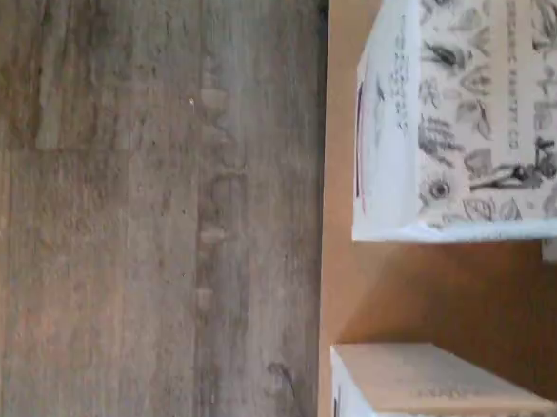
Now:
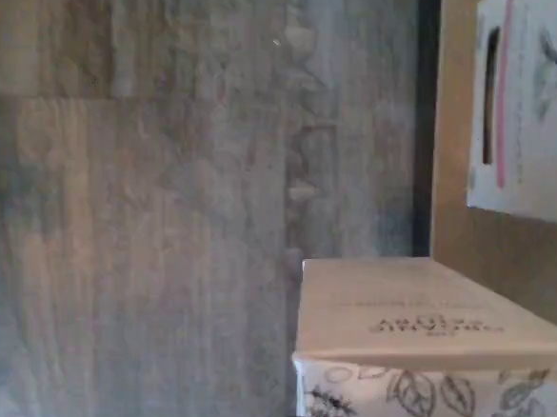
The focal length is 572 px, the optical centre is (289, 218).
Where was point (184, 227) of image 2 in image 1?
[98, 269]
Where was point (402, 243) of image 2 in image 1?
[308, 284]
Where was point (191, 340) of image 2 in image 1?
[100, 383]
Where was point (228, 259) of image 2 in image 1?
[140, 300]
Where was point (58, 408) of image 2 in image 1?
out of view
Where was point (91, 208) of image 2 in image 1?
[9, 251]
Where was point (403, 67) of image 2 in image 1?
[305, 124]
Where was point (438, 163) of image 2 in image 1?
[326, 199]
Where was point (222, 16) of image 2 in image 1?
[142, 79]
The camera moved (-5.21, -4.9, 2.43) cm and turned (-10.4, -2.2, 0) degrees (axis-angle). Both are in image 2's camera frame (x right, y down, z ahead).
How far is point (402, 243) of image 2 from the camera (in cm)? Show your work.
Match in image 1: (308, 284)
Lens distortion: small
Corrected for the turn = (308, 284) rotated by (10.4, 2.2, 0) degrees = (330, 180)
Shift in x = 330 - 402 = -72 px
Pixels from centre = 330 - 289 = 41 px
Depth = (focal length × move right - pixels from centre × move ahead) / shift = (572 × (-5.21) - 41 × 2.43) / (-72) = (-2980.12 - 99.63) / (-72) = -3079.75 / (-72) = 42.8 cm
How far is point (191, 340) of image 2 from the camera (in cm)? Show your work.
Match in image 1: (100, 383)
Lens distortion: small
Corrected for the turn = (100, 383) rotated by (10.4, 2.2, 0) degrees = (130, 274)
Shift in y = 274 - 340 = -66 px
Pixels from centre = 274 - 218 = 56 px
Depth = (focal length × move down - pixels from centre × move ahead) / shift = (572 × (-4.9) - 56 × 2.43) / (-66) = (-2802.8 - 136.08) / (-66) = -2938.88 / (-66) = 44.5 cm
